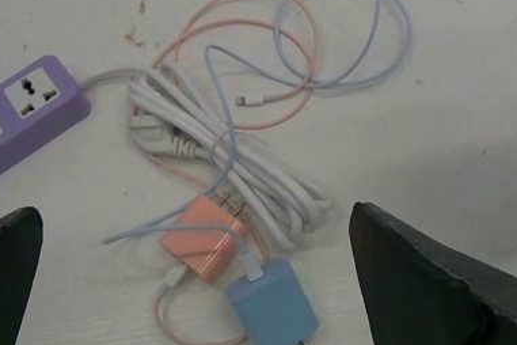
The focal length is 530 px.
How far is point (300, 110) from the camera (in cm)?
40.4
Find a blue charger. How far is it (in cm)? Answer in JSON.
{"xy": [276, 314], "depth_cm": 30.6}
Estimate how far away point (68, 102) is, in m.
0.394
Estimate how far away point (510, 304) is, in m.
0.077
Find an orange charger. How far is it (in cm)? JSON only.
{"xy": [206, 250], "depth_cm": 33.5}
